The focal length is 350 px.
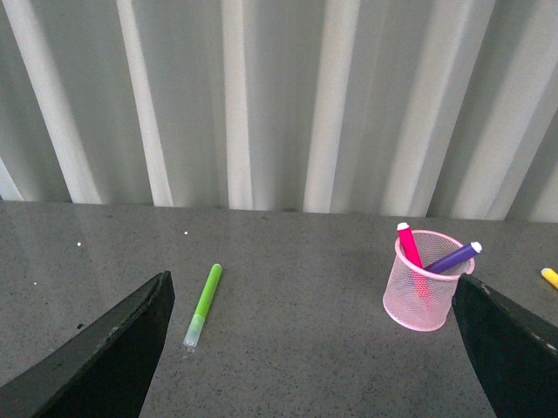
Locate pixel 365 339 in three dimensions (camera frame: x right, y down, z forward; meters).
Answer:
(0.105, 0.151, 0.419)

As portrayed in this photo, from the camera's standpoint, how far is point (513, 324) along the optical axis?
3.01 inches

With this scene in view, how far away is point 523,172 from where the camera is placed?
62.9 cm

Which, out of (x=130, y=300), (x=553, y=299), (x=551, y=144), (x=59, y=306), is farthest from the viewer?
(x=551, y=144)

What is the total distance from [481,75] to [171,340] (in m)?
0.615

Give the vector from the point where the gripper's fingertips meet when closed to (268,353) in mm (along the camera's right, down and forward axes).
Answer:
(-21, 137, 294)

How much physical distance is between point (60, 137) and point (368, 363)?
58.7 centimetres

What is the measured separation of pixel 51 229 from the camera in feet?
1.926

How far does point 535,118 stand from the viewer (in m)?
0.555

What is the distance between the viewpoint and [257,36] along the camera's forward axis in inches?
19.66

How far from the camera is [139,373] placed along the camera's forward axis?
0.081 meters

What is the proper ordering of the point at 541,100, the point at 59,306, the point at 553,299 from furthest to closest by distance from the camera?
the point at 541,100 → the point at 553,299 → the point at 59,306

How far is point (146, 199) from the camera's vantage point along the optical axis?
0.707 m

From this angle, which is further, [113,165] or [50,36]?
[113,165]

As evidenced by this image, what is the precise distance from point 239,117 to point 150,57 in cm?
15.7

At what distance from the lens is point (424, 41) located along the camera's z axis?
1.721 feet

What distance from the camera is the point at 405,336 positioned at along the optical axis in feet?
1.391

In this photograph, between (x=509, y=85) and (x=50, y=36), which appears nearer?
(x=50, y=36)

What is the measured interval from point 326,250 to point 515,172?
1.241 feet

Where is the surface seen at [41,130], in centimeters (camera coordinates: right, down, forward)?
(-42.5, -15.1, 61.7)

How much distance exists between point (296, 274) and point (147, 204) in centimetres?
36.9

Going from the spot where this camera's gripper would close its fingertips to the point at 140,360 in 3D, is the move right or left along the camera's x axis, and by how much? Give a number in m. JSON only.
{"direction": "left", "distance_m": 0.041}

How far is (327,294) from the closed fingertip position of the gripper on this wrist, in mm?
393

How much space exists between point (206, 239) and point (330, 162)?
251 mm

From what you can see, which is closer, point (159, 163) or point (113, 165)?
point (159, 163)

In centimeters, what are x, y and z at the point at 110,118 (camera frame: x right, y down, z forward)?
(-29.9, -16.9, 61.4)

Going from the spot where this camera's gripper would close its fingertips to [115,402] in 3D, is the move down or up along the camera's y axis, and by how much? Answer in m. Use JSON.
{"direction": "down", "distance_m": 0.018}
